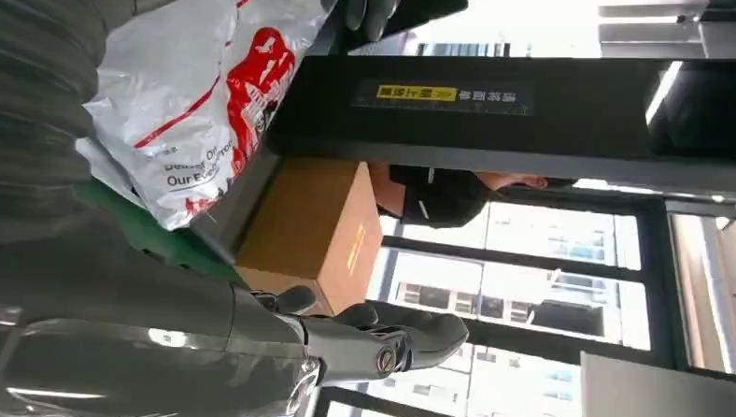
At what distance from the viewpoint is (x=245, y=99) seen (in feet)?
1.05

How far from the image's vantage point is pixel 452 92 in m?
0.48

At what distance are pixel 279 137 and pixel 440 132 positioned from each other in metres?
0.20

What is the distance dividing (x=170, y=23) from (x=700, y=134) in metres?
0.47

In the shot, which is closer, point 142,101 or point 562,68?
point 142,101

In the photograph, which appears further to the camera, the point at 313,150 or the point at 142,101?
the point at 313,150

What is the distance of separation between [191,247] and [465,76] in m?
0.37

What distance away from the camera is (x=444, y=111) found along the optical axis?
1.538ft

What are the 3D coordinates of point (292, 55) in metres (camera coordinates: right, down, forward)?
(-0.069, -0.139, 0.367)

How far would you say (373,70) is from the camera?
52.5 cm

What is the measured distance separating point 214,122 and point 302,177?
266mm

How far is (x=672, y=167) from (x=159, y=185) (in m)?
0.46

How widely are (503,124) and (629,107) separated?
0.13 meters

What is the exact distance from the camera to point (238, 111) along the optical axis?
31.8 centimetres

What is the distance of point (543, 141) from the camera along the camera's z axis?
0.42m

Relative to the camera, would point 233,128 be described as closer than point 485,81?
Yes

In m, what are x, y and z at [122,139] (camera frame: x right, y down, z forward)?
(-0.153, -0.043, 0.249)

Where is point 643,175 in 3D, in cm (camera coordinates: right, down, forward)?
(27.7, -3.4, 40.8)

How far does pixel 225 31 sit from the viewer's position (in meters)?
0.29

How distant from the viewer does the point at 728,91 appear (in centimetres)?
41.2

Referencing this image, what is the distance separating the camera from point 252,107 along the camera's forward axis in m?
0.33
